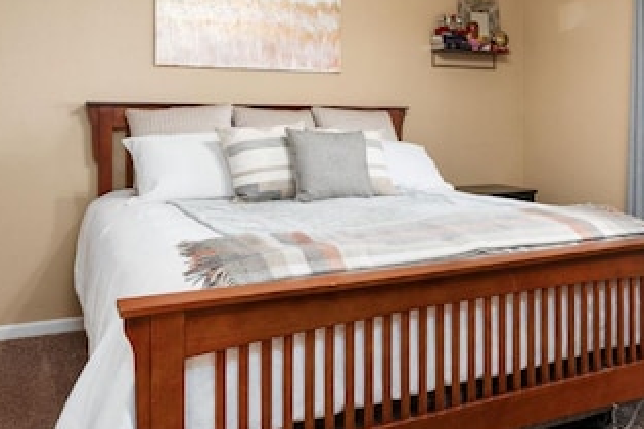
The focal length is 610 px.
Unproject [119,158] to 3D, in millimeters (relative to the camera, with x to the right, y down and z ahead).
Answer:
(-1072, -311, 3282)

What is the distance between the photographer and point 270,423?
150cm

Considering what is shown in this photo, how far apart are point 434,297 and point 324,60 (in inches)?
95.1

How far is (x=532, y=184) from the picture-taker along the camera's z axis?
4.37 m

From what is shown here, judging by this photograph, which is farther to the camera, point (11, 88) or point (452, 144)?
point (452, 144)

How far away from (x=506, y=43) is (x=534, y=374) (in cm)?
294

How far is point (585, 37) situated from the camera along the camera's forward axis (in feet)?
12.4

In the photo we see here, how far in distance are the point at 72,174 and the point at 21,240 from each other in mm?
402

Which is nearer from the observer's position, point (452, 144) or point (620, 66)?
point (620, 66)

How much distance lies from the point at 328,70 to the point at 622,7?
6.00 ft

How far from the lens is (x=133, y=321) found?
51.4 inches

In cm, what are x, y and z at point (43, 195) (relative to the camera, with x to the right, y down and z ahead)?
(-142, -11, 321)

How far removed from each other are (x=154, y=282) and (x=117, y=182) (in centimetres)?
190

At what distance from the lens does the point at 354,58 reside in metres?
3.82

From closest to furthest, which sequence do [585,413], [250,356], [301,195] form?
[250,356] → [585,413] → [301,195]

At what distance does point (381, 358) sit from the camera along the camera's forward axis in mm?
1650

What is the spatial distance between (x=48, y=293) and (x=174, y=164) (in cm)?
103

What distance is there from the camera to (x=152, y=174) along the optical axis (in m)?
2.87

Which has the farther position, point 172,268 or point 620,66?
point 620,66

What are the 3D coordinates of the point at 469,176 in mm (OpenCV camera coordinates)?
(1046, -280, 4303)

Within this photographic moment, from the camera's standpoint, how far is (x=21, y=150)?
3.14m

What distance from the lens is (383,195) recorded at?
2948 mm

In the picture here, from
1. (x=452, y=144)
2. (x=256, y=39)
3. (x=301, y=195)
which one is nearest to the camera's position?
(x=301, y=195)
